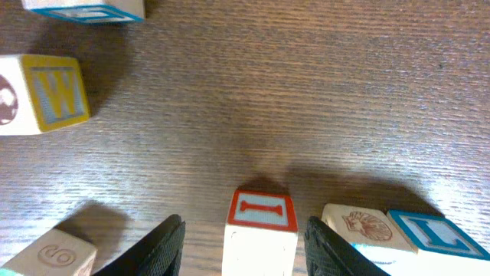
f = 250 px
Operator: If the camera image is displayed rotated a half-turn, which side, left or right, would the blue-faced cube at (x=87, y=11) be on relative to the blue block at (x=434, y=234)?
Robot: right
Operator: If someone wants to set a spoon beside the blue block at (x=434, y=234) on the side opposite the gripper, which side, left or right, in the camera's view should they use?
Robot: right
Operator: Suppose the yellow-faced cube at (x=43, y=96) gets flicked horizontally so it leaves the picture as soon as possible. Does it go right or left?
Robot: left
